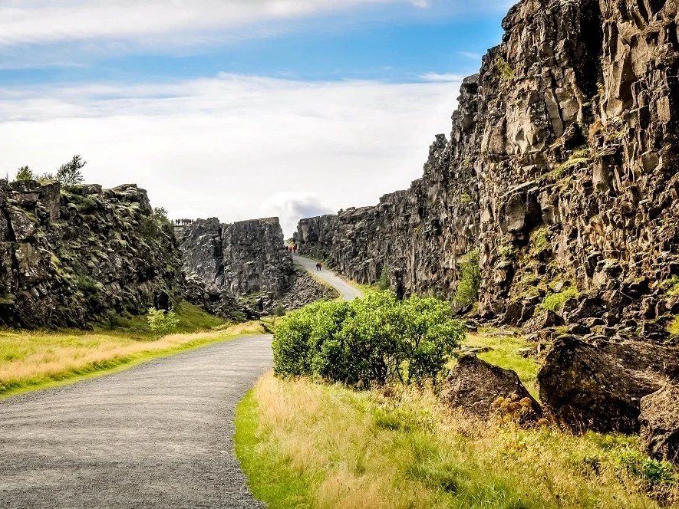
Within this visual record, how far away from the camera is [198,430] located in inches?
663

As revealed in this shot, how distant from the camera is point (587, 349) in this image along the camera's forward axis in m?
18.8

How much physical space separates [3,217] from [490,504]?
59689 millimetres

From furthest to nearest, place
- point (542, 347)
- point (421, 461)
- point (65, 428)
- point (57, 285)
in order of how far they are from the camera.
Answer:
point (57, 285), point (542, 347), point (65, 428), point (421, 461)

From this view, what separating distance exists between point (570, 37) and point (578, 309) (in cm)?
3614

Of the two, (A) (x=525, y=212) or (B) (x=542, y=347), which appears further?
(A) (x=525, y=212)

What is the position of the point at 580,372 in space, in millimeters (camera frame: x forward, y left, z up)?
(17897, -7614, -3750)

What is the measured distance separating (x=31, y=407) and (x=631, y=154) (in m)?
49.3

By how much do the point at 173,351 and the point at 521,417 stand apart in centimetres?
3239

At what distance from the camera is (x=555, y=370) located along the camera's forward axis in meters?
18.1

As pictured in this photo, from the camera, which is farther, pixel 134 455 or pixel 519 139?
pixel 519 139

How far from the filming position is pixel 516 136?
233 feet

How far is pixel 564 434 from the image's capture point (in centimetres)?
1614

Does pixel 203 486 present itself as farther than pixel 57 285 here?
No

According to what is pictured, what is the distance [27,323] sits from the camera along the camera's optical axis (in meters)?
52.4

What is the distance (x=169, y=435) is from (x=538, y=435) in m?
10.2

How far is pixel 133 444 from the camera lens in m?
14.8

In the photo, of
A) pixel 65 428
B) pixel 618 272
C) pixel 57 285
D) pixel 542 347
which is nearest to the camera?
pixel 65 428

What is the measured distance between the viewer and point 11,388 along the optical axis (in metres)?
23.7

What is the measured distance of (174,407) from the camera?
66.0 feet

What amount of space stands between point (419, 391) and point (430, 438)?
289 inches

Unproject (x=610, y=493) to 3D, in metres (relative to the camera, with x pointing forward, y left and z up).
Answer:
(11.12, -5.31, -4.69)

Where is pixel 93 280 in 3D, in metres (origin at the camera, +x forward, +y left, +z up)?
(69.63, 30.82, -3.23)
